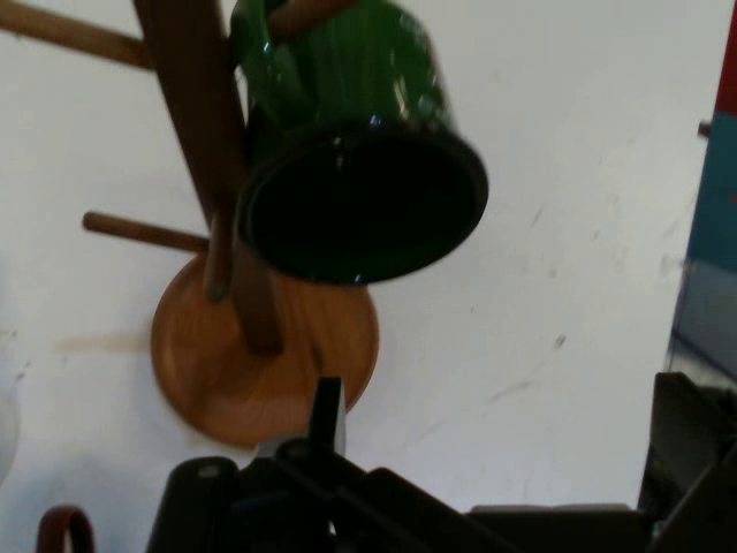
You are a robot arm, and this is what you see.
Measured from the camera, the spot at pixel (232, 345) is 46.4 cm away.
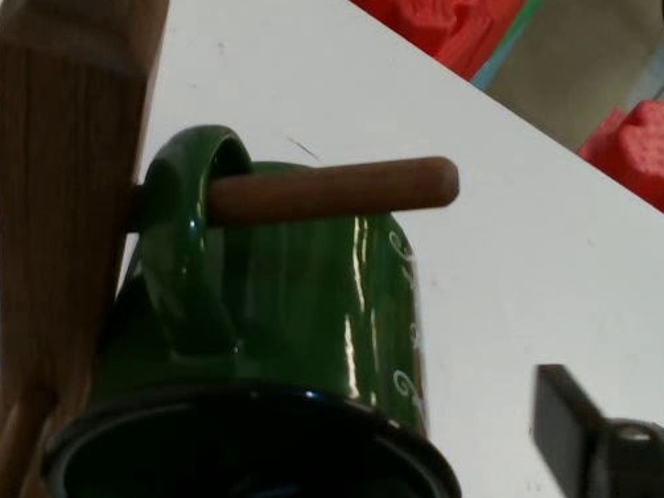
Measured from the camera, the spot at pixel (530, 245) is 59.1 cm away.
